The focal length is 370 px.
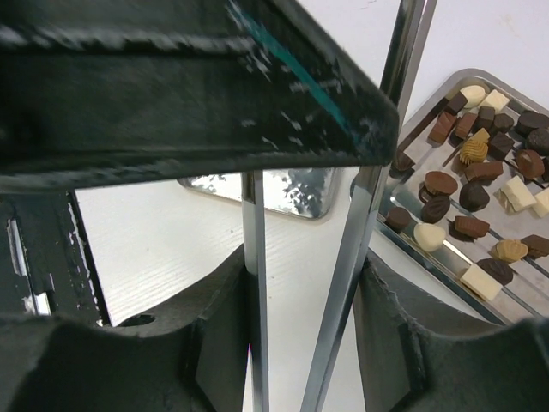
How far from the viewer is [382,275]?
102 mm

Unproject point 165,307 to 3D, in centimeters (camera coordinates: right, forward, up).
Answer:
(-2.4, 8.6, -2.3)

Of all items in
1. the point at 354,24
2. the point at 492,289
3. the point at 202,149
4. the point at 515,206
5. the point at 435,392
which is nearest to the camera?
the point at 435,392

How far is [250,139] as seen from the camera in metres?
0.07

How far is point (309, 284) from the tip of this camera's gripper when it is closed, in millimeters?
251

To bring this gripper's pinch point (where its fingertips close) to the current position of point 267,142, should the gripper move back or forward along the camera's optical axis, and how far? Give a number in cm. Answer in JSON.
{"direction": "back", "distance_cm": 7.4}

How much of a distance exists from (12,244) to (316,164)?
1.543ft

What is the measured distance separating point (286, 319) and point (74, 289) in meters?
0.23

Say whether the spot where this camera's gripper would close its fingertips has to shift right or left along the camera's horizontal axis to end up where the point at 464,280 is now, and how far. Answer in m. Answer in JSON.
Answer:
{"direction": "right", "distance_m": 0.182}

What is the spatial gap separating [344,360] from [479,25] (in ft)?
1.56

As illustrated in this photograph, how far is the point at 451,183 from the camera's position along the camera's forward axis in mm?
394

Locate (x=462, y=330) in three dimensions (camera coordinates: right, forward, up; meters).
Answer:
(0.033, 0.061, -0.021)

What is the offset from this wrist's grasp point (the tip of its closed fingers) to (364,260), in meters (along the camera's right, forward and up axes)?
(0.018, -0.031, 0.000)

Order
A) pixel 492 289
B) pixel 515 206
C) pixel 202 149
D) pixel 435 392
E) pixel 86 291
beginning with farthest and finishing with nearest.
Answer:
pixel 86 291 → pixel 515 206 → pixel 492 289 → pixel 202 149 → pixel 435 392

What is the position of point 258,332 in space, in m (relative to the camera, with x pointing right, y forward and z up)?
(-0.005, 0.127, -0.043)

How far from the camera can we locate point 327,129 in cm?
7.6

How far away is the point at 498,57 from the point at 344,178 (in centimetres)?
27.7

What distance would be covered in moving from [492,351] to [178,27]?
0.220ft

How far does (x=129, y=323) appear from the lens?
0.255 ft

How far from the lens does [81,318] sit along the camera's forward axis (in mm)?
403

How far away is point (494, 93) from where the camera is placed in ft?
1.41

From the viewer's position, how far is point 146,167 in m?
0.07

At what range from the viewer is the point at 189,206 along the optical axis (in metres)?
0.44

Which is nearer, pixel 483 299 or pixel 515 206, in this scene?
pixel 483 299

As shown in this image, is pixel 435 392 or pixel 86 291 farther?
pixel 86 291

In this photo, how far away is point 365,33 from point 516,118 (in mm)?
228

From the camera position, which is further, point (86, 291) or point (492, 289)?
point (86, 291)
